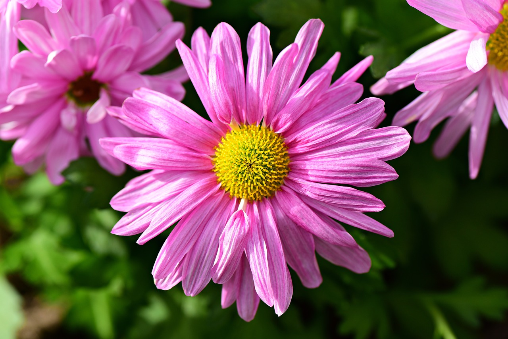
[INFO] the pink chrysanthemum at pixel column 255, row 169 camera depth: 13.9 cm
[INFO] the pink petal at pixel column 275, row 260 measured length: 2.3 cm
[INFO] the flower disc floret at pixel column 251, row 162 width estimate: 1.6 cm
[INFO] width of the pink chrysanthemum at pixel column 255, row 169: 6.2 cm
